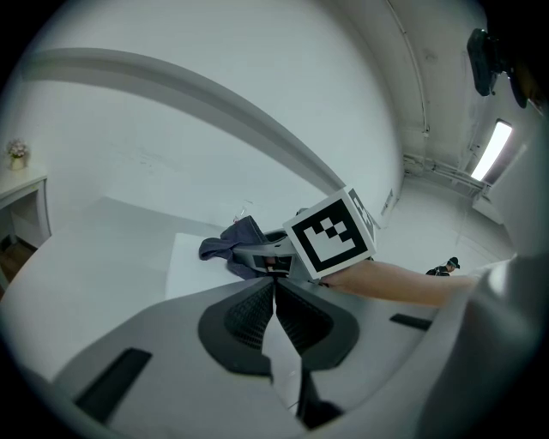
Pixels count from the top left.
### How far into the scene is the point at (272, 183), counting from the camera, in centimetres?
92.8 cm.

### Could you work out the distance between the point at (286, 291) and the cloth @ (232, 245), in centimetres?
13.2 cm.

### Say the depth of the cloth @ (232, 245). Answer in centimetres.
19.8 cm.

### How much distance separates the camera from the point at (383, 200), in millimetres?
2054 mm.

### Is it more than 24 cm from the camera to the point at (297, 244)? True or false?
False.

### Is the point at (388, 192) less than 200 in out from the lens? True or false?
True.

